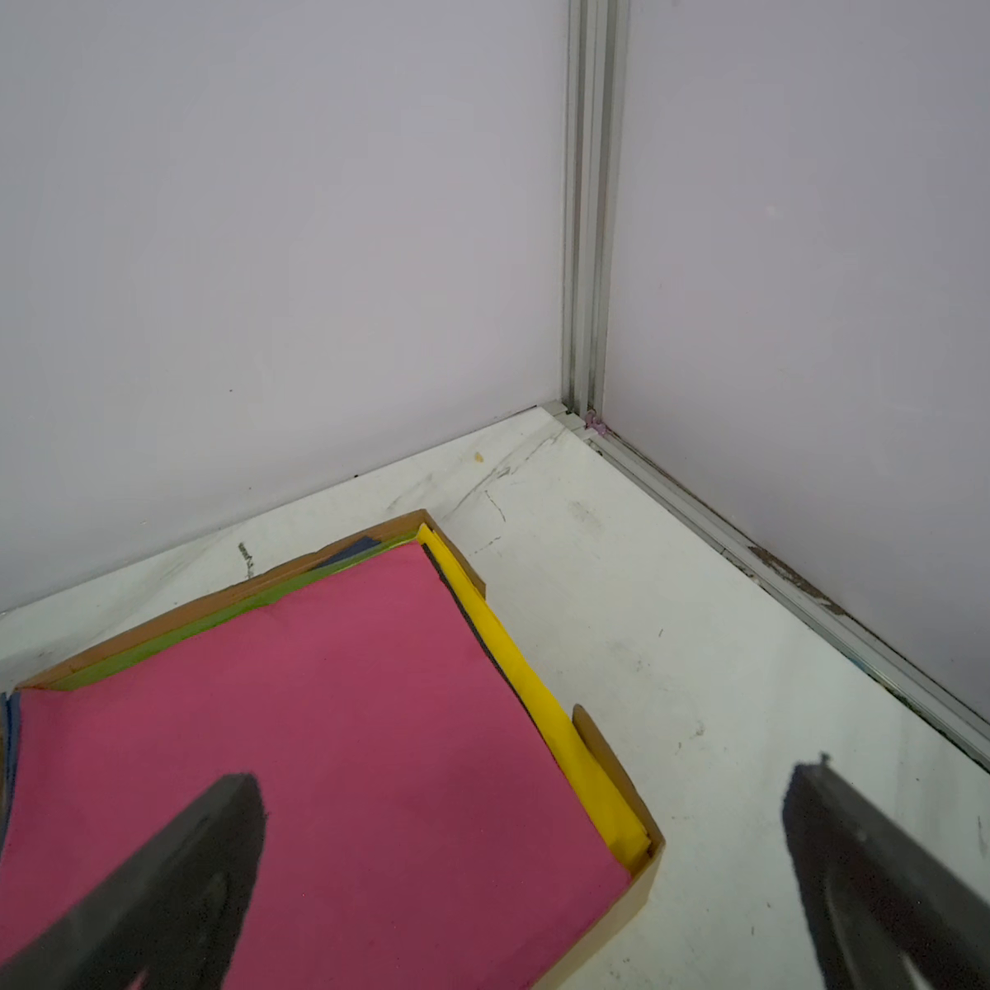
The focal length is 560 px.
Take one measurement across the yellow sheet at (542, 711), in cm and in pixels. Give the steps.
True size ~ 19.5 cm
Endpoints: (420, 528), (643, 862)
Apparent size = sqrt((643 - 420)**2 + (862 - 528)**2) = 402 px
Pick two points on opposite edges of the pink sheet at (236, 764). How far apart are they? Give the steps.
True size ~ 21.7 cm
Endpoints: (19, 764), (556, 766)
Apparent size = sqrt((556 - 19)**2 + (766 - 764)**2) = 537 px
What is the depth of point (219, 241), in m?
0.348
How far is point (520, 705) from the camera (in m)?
0.247
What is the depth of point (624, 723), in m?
0.291
